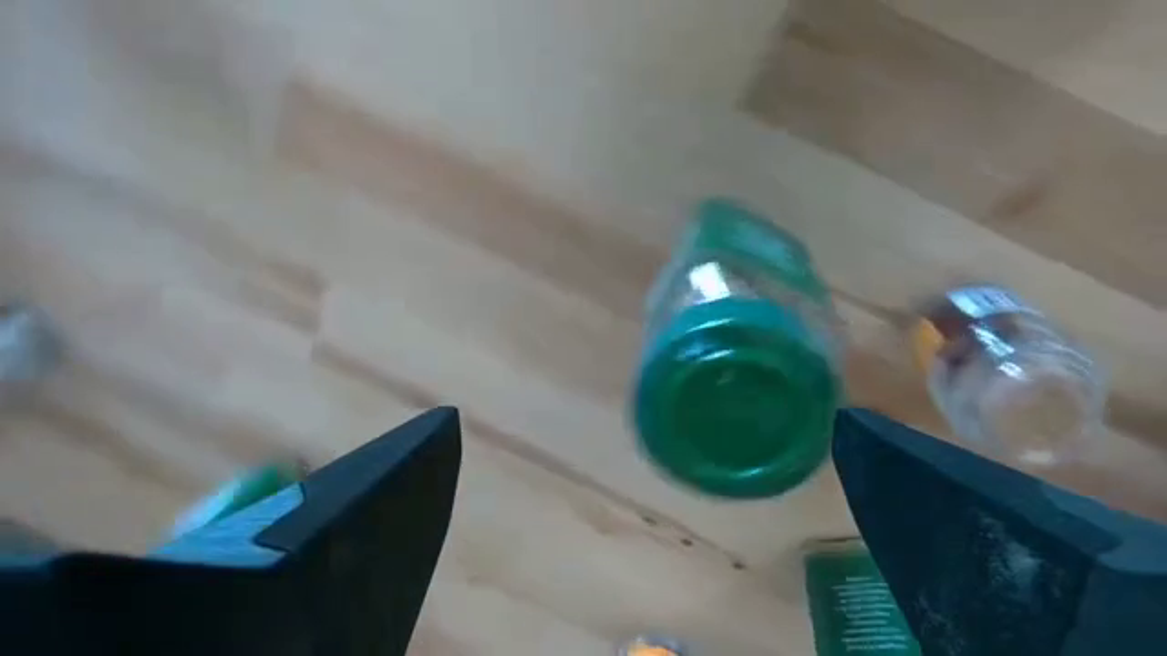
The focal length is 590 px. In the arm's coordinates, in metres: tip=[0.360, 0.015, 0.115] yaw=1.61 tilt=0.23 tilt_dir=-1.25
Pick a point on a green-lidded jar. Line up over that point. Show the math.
Green-lidded jar: pixel (733, 405)
Going straight down, the gripper lands at: (662, 388)
Offset right in the image ~ 0.015 m
Offset up in the image ~ -0.003 m
Image right, in the arm's axes = (cos(yaw), sin(yaw)) = (cos(1.61), sin(1.61)) = (-0.039, 0.999)
Image up, in the arm's axes = (-sin(yaw), cos(yaw)) = (-0.999, -0.039)
Move = offset right * image right + offset up * image up = 0.015 * (-0.039, 0.999) + (-0.003) * (-0.999, -0.039) = (0.002, 0.015) m
Target = tip + move = (0.360, 0.015) + (0.002, 0.015) = (0.362, 0.030) m
Length of the move = sqrt(0.002**2 + 0.015**2) = 0.015 m
Lined up to begin with (within 0.02 m)? 0.015 < 0.02, so yes
